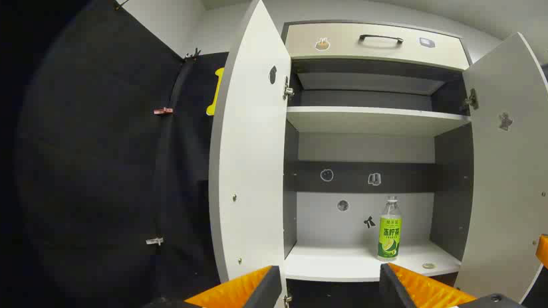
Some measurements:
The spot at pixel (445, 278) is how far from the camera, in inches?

Around 13.7 inches.

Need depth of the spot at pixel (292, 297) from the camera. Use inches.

Around 21.9 inches.

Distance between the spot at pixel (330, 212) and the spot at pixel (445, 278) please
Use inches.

Around 18.2 inches.

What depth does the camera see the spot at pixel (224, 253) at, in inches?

Around 8.7 inches.

